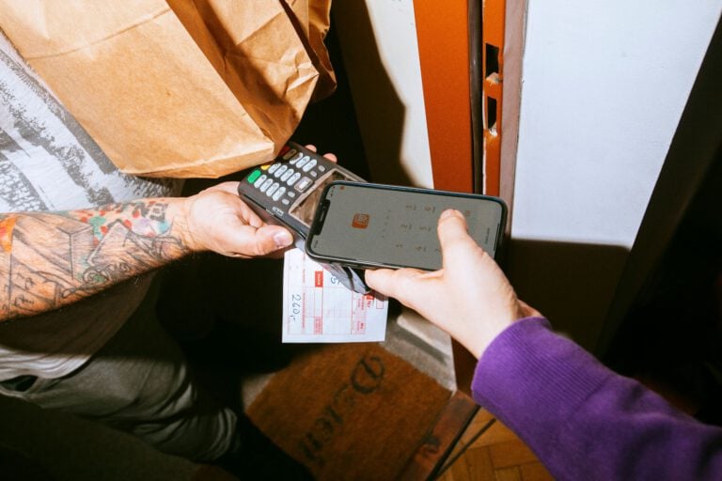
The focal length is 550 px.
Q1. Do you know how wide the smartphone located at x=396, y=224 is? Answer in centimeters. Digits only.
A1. 6.3

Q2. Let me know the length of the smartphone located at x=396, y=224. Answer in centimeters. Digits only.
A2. 15.1

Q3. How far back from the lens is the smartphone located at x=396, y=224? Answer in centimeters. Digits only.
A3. 42.7

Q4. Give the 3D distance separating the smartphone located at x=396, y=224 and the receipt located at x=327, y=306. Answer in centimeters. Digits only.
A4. 11.9

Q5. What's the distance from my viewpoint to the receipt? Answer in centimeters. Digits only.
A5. 50.2

